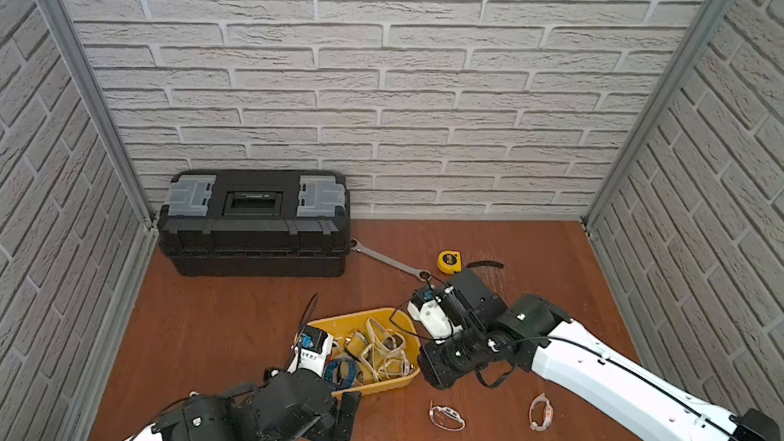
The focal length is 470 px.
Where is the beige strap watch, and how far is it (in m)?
(386, 348), 0.954 m
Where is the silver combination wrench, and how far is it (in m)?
(356, 245), 1.162 m
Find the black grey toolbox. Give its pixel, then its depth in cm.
(231, 222), 97.8 cm
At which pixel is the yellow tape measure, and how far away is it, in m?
(449, 261), 1.110 m
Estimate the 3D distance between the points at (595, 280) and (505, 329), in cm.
70.0
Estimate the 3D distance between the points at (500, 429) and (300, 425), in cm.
53.6
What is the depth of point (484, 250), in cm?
116.8
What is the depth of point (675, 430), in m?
0.438
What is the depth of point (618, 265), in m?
1.167
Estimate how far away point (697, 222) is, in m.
0.898
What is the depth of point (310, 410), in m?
0.485
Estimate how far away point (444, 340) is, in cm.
69.8
